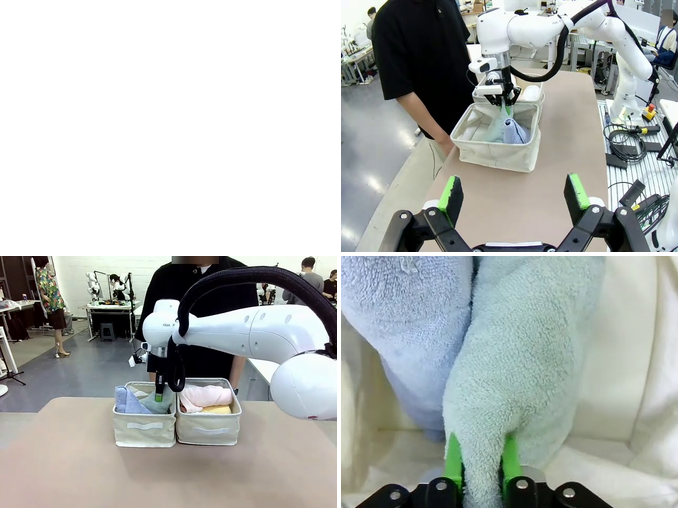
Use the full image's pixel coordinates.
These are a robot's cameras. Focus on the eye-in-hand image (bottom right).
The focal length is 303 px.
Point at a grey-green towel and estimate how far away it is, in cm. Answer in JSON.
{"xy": [531, 357], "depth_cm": 13.6}
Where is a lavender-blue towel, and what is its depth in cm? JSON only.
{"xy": [394, 281], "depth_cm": 13.4}
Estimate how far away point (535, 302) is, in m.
0.139
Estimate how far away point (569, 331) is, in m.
0.144
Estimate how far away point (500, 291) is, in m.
0.146
